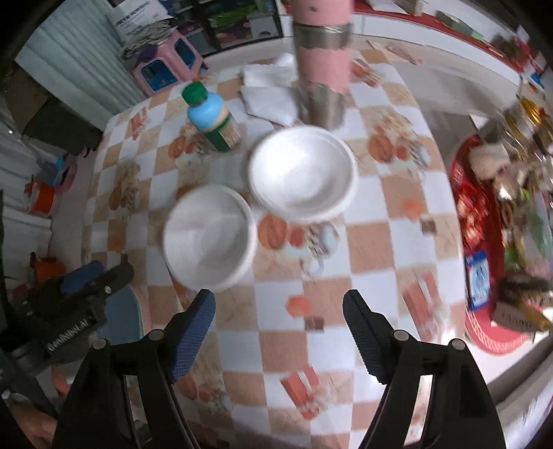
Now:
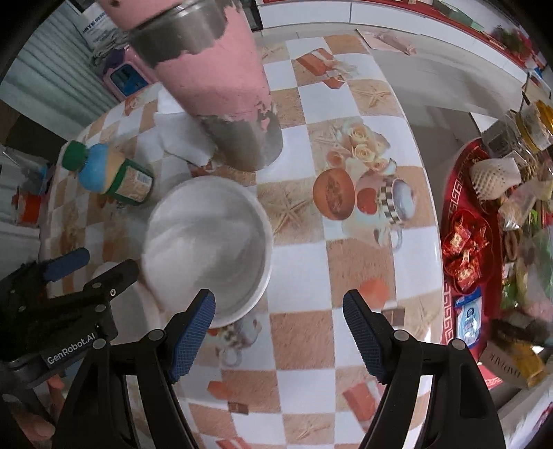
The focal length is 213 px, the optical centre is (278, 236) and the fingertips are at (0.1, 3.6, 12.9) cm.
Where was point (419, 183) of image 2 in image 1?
[432, 148]
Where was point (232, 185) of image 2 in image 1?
[326, 132]
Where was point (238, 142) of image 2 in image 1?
[327, 107]
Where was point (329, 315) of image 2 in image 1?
[387, 225]
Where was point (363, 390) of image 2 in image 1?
[418, 292]
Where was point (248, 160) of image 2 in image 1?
[327, 122]
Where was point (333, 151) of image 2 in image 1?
[377, 124]
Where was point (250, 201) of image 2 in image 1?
[341, 143]
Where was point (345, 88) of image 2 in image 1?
[380, 88]
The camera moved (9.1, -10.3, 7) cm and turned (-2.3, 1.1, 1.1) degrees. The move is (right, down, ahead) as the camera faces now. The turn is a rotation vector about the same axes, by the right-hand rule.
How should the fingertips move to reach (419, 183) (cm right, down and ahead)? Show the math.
In image 1: (432, 148)
Lens distortion: too large to triangulate
Depth ≈ 18.2 cm
Right of the camera ≈ 14.7 cm
Down from the camera ≈ -5.5 cm
Offset = (right, down, depth) - fingertips = (14.7, -5.5, 18.2) - (0.1, 3.6, 12.9) = (14.6, -9.1, 5.3) cm
Would the fingertips close on that exact spot? no
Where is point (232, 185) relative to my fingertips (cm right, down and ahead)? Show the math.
In image 1: (326, 132)
Lens distortion: too large to triangulate
Depth ≈ 17.3 cm
Right of the camera ≈ -3.9 cm
Down from the camera ≈ -4.3 cm
Offset = (right, down, depth) - fingertips = (-3.9, -4.3, 17.3) - (0.1, 3.6, 12.9) = (-4.0, -7.9, 4.4) cm
Would the fingertips close on that exact spot? no
